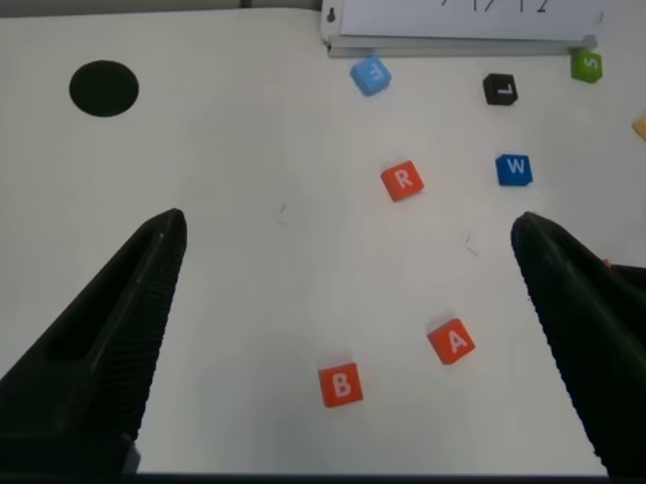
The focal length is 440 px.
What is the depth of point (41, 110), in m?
0.374
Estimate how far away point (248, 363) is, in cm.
35.2
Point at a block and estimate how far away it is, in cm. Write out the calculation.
Position in the image: (339, 378)
Edges: (322, 389), (360, 381)
Size in the image = √((360 − 322)² + (389 − 381)²) = 39 px
Real size ≈ 3.2 cm
Distance from the camera = focal length × real size / size in the image = 440 × 3.2 / 39 = 36.1 cm
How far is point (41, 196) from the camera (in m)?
0.355
